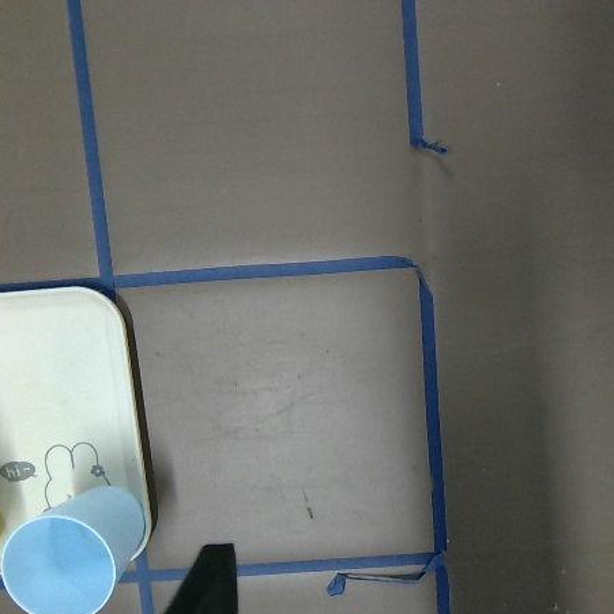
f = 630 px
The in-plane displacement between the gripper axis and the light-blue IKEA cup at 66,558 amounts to 0.251 meters left and 0.146 meters down.
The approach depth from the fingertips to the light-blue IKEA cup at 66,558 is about 0.289 meters.
